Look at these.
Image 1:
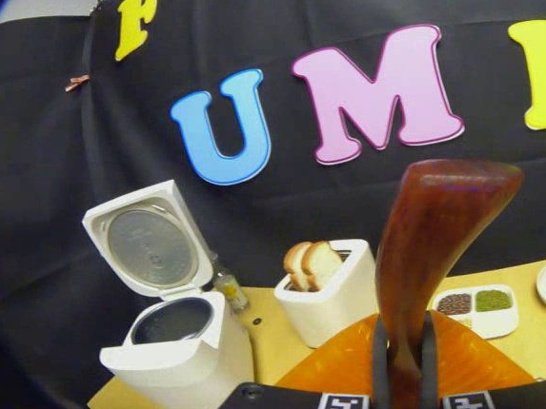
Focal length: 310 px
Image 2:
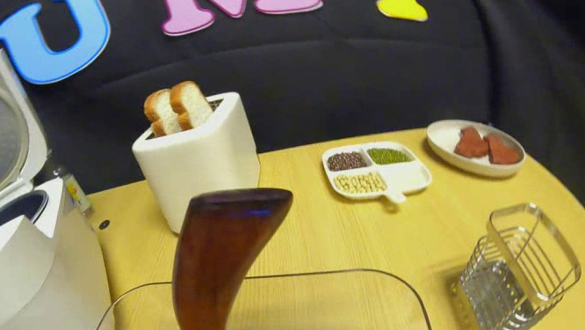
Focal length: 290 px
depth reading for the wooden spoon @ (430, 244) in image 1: 0.078 meters.
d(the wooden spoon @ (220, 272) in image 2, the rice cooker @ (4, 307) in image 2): 0.172 meters.
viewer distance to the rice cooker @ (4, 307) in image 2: 0.084 meters.
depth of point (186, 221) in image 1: 0.550 meters.
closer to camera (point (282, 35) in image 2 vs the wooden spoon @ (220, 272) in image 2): The wooden spoon @ (220, 272) in image 2.
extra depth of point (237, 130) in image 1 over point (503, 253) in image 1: 0.219 meters.
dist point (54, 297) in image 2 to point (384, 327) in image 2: 0.283 meters.
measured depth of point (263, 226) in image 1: 0.890 meters.
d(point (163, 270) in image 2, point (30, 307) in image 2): 0.213 meters.
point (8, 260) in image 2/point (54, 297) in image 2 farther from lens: Point (54, 297) in image 2.
